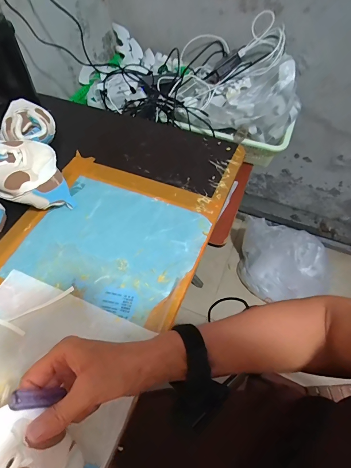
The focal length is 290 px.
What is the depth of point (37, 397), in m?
0.25
